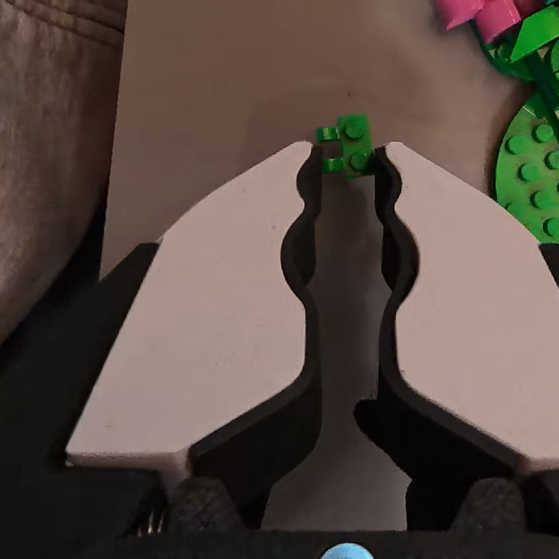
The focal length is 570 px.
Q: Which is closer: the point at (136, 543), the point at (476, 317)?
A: point at (136, 543)
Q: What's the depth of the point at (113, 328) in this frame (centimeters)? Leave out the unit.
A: 8.5
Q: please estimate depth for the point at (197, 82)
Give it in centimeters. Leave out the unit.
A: 15.6
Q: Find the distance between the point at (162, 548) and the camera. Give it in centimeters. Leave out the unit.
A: 5.9
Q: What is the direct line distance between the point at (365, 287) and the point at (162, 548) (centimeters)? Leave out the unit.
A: 10.4
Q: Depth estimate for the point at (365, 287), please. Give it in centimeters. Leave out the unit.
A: 15.5
